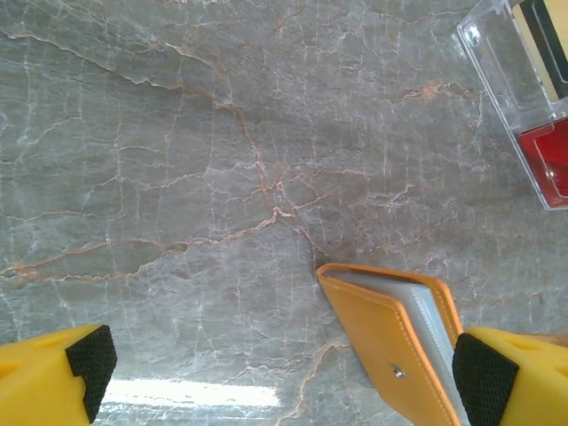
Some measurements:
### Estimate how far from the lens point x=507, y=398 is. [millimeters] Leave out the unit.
74

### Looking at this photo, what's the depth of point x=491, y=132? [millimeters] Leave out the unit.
292

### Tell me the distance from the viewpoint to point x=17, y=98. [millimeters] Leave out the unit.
146

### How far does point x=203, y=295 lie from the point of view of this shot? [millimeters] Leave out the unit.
185

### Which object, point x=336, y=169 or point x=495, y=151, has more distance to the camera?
point x=495, y=151

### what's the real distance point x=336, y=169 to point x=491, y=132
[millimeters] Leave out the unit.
164

